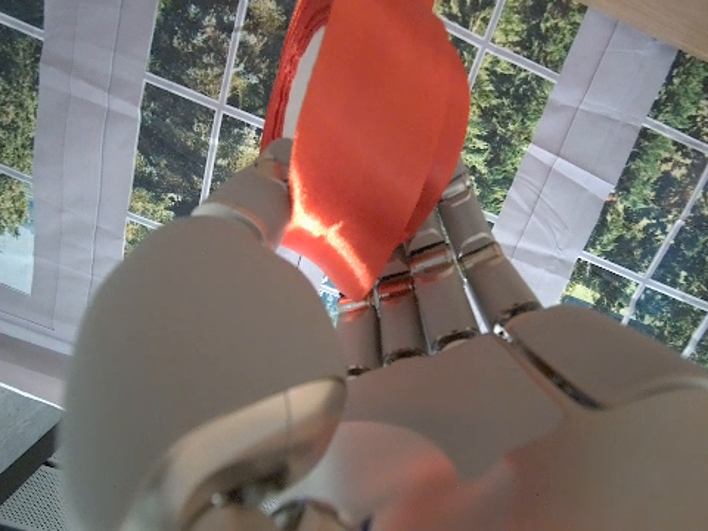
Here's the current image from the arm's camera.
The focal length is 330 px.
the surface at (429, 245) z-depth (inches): 4.8
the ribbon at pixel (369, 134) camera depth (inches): 3.6
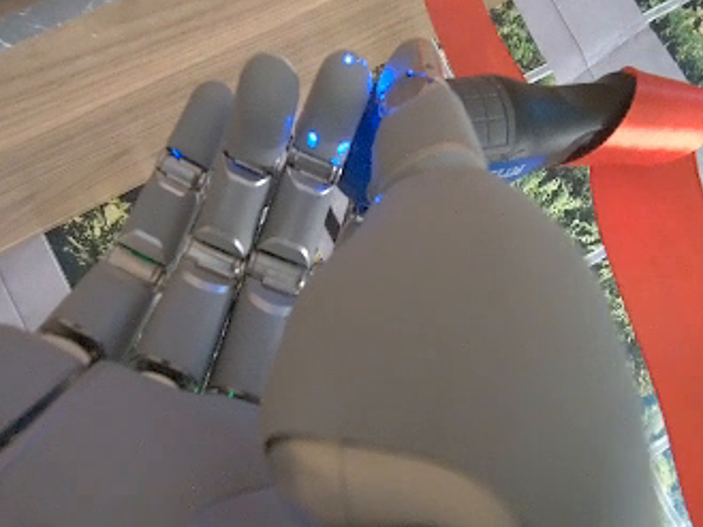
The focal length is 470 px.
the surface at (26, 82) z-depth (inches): 9.3
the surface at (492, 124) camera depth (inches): 5.3
